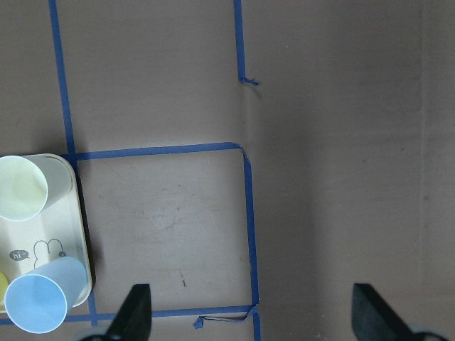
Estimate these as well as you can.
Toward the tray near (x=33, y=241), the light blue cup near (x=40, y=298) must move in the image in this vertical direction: up.
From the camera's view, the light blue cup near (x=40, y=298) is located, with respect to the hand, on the left.
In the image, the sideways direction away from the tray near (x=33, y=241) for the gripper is right.
